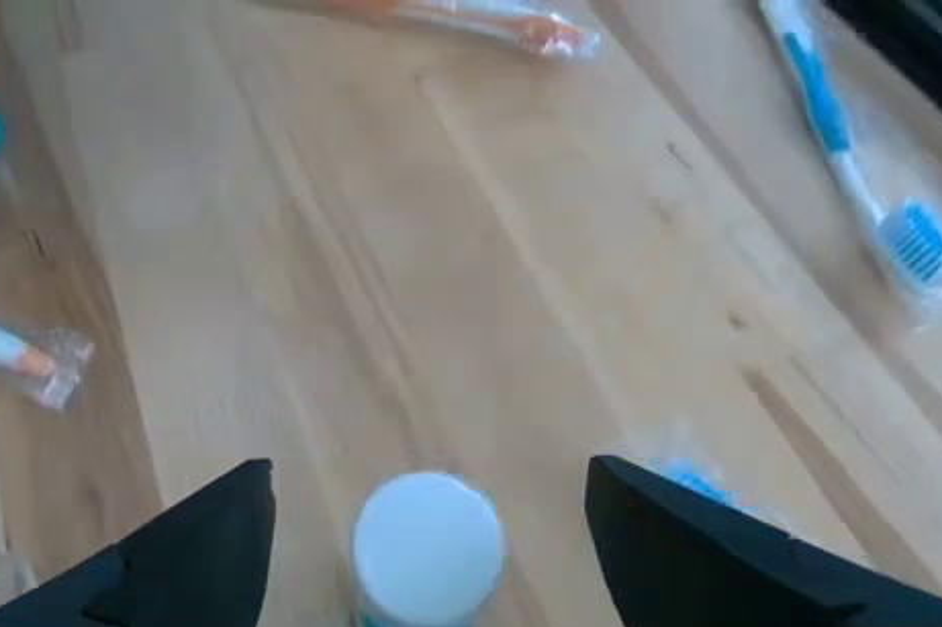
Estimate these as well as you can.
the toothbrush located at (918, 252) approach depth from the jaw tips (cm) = 11.2
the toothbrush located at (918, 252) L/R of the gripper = right
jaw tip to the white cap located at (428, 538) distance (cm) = 1.6
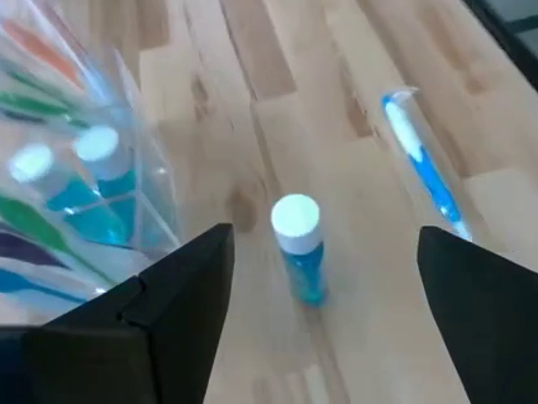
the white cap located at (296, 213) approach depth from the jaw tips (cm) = 7.7
